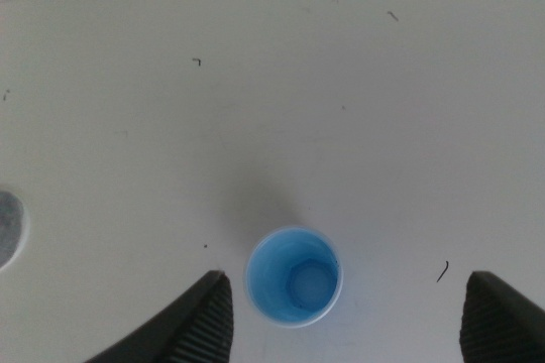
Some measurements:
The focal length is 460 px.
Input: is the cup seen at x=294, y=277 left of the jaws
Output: Yes
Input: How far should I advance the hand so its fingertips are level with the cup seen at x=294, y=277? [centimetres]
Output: Around 23.7 centimetres forward.
